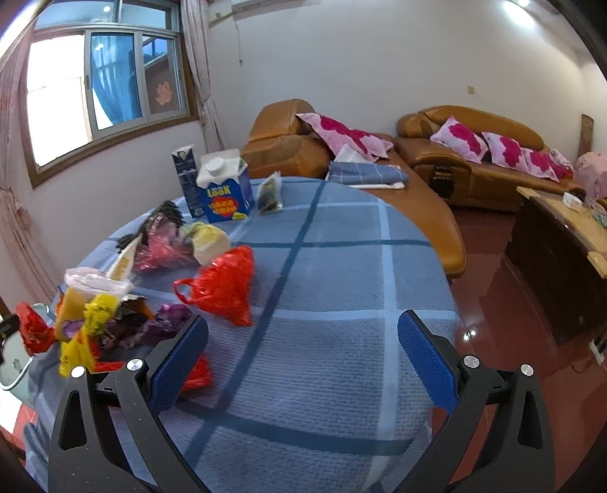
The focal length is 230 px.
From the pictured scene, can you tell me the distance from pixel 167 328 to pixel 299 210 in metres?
0.265

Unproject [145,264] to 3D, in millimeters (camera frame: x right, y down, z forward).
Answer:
(-200, 21, 254)

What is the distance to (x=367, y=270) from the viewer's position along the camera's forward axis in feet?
0.746

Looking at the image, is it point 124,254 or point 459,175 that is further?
point 459,175

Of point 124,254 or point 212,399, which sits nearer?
point 212,399

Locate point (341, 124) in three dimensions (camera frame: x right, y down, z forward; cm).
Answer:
(27.2, -81.7, 137.2)

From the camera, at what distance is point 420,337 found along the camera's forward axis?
8.5 cm

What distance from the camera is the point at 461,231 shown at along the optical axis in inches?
55.16

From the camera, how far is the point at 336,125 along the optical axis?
1.330 meters

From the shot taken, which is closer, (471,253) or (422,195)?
(422,195)

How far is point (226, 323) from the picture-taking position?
0.652 ft

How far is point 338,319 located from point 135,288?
0.850 feet

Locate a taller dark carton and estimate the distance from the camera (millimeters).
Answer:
(188, 178), 373 millimeters

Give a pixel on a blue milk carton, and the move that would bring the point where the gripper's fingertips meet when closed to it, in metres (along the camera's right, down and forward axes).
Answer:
[226, 193], offset (-0.121, -0.125, 0.229)

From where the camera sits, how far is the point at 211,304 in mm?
177

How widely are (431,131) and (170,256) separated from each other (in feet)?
7.636

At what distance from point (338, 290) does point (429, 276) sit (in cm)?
9.2

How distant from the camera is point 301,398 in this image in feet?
0.427

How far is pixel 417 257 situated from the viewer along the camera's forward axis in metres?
0.229
